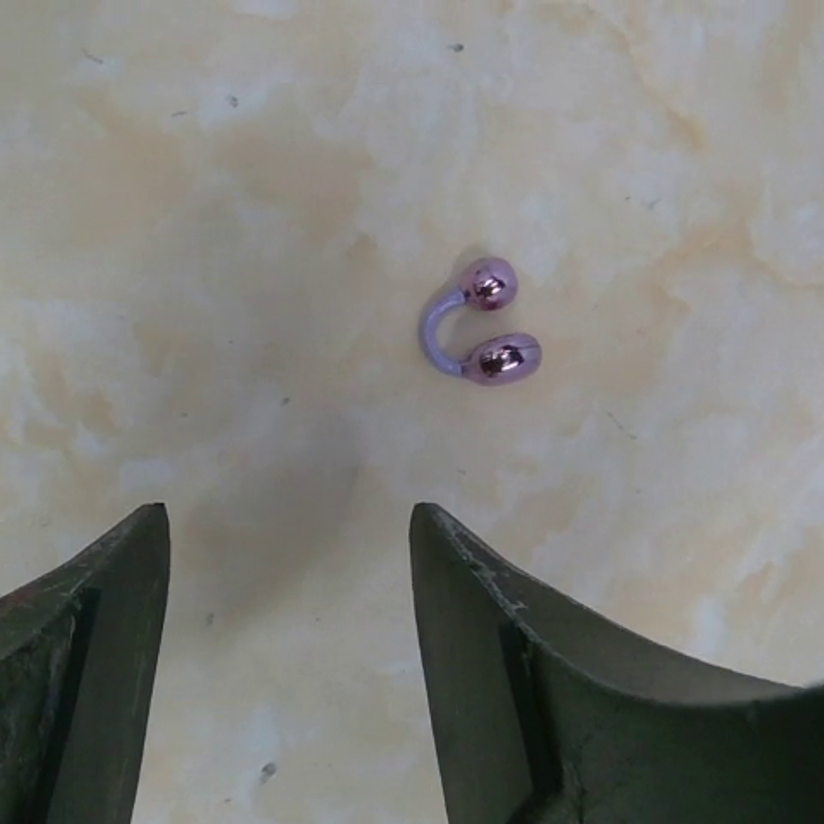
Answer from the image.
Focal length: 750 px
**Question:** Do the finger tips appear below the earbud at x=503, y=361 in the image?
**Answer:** Yes.

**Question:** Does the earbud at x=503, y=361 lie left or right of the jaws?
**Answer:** Right.

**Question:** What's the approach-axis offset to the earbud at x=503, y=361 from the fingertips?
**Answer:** 4.7 cm.

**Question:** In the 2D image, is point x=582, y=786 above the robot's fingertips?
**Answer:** No.

